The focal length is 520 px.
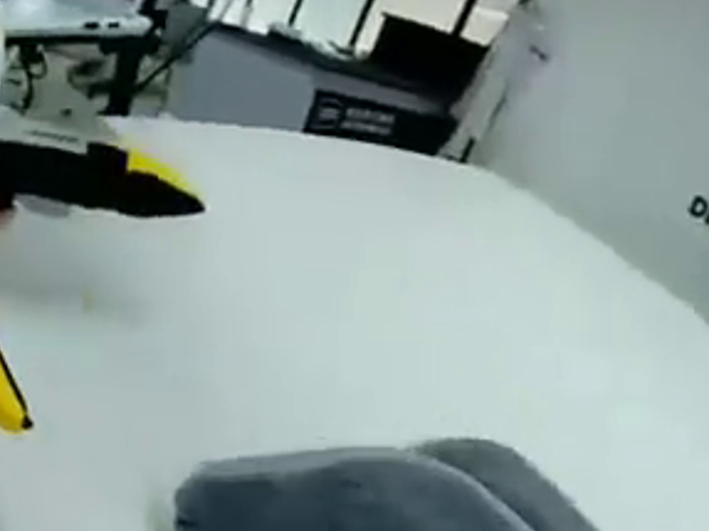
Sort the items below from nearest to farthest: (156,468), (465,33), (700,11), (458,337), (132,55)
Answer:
(156,468) → (458,337) → (132,55) → (700,11) → (465,33)

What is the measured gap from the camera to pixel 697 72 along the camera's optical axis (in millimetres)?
2085

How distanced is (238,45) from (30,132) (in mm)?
2644

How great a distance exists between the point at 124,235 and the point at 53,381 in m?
0.156

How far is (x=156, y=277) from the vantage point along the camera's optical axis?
0.308m

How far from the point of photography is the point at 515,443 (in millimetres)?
280

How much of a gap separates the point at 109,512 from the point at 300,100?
2265 millimetres

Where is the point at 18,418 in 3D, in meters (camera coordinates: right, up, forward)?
(-0.094, -0.037, 0.119)

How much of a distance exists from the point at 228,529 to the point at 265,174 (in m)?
0.439

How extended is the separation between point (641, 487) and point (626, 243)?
97.44 inches

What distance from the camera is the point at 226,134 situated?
25.79 inches

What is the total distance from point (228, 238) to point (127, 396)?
0.189m

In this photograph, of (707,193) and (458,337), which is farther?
(707,193)

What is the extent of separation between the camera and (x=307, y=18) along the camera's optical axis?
15.914 ft

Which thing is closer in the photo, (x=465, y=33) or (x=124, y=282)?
(x=124, y=282)

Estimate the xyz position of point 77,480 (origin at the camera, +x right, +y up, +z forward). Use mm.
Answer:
(-106, -75, 165)

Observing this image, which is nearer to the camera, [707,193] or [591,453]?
[591,453]

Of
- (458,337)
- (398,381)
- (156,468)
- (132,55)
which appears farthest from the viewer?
(132,55)

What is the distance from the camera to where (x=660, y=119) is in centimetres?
224.3

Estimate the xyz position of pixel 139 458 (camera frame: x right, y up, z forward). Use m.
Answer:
(-0.087, -0.073, 0.186)

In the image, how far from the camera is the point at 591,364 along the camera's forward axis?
423 mm

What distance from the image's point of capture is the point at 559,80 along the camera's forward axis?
2.522 metres

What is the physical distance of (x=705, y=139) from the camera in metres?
2.108
